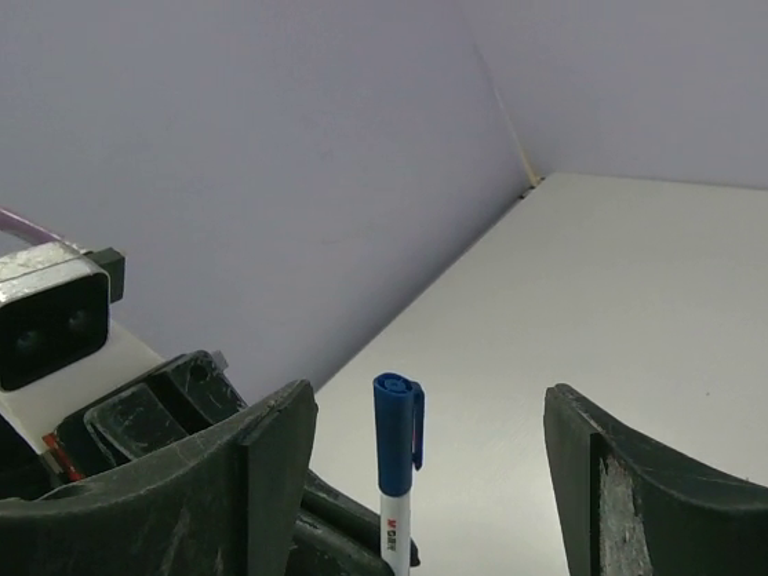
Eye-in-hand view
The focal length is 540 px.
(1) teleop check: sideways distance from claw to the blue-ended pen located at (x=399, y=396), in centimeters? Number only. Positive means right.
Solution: -1.1
